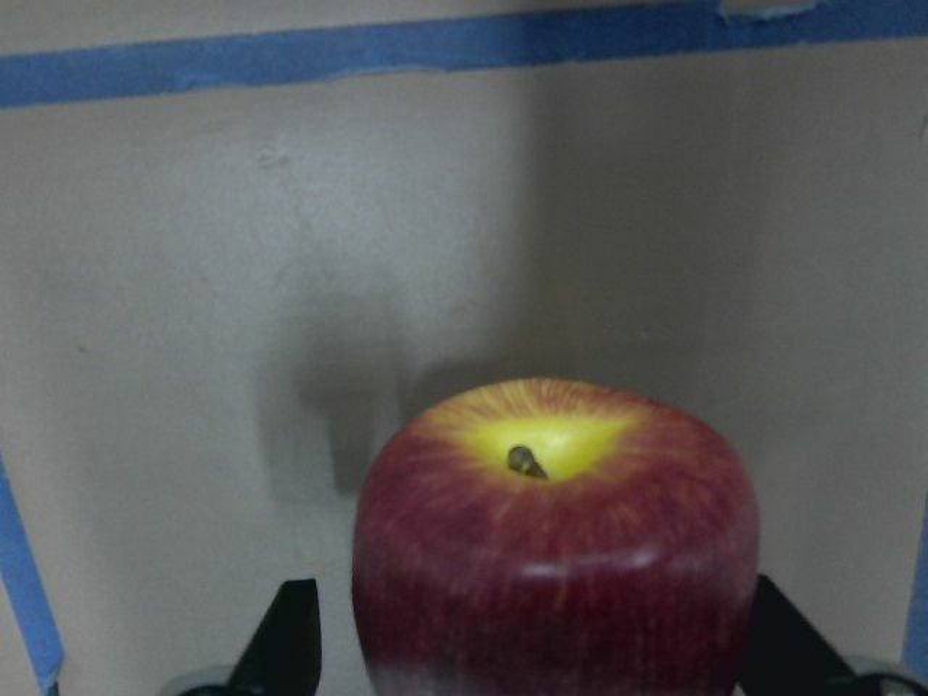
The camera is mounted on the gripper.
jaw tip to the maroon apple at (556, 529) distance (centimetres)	6.3
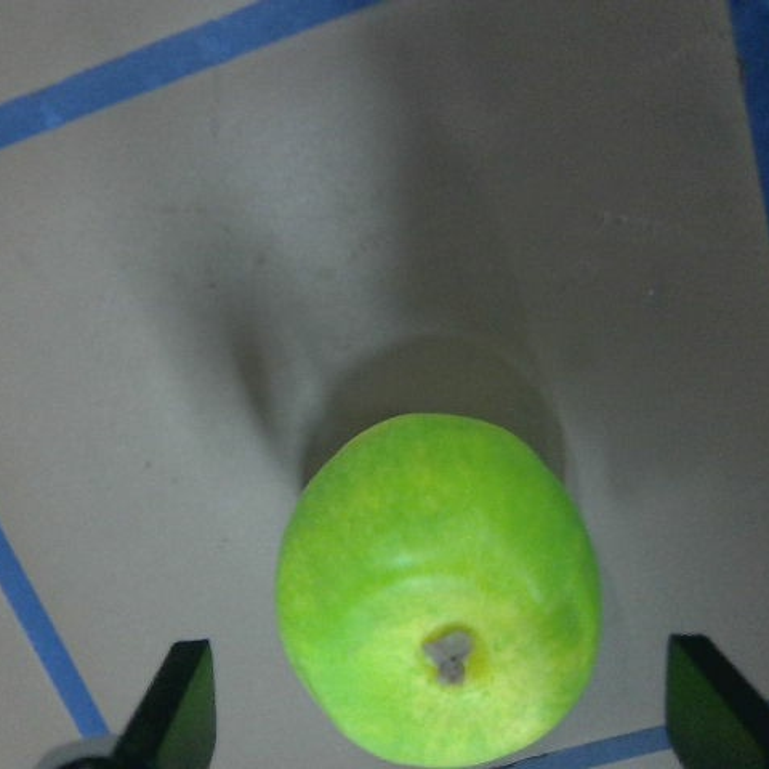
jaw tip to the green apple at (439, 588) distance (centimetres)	2.2
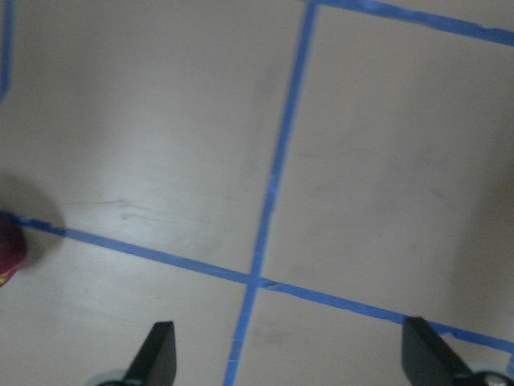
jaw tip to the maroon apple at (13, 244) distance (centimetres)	28.3
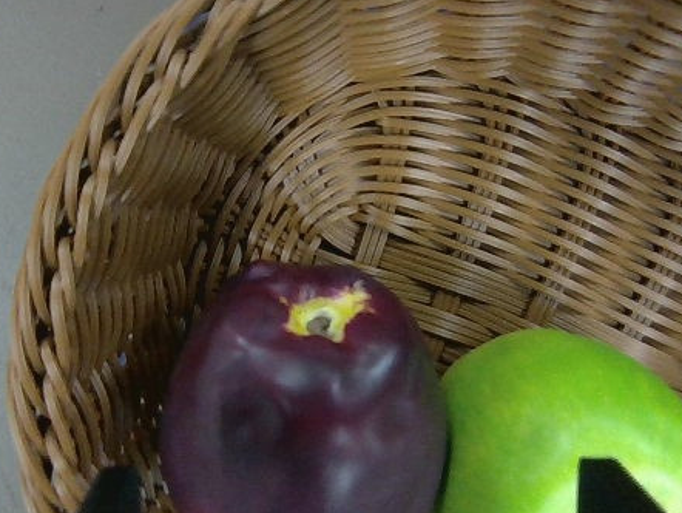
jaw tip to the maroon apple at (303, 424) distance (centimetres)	1.7
